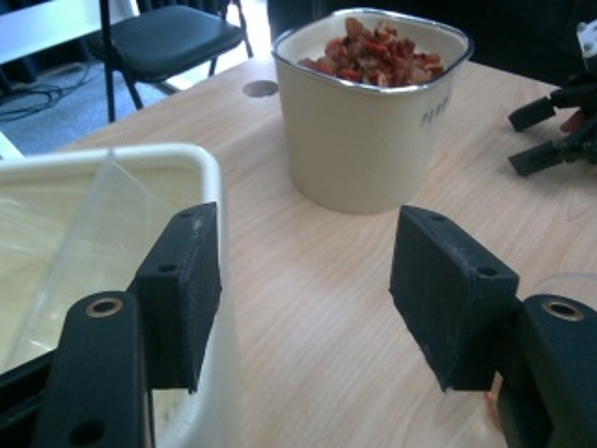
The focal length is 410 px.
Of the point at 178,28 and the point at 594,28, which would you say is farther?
the point at 178,28

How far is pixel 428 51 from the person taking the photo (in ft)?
1.21

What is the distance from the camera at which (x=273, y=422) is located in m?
0.25

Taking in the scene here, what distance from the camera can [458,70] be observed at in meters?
0.31

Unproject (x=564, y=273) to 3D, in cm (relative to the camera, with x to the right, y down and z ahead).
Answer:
(20.9, 3.9, 33.2)

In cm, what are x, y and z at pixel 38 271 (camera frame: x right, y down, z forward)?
(-16.7, 3.1, 24.8)

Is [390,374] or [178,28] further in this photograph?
[178,28]

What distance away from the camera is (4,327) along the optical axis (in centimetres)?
25.3

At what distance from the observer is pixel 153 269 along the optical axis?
0.07 meters

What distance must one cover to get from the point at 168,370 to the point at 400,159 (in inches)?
11.54

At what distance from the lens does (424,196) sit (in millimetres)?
397

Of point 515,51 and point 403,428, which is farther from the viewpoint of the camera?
point 515,51

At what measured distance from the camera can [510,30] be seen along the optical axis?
4.070 ft

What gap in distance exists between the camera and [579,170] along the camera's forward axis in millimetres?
421

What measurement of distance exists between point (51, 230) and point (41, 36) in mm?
1820

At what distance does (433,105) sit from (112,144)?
35.7 centimetres

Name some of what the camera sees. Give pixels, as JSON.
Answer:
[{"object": "clear film liner", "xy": [75, 243]}]

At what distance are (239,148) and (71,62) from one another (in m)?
2.01
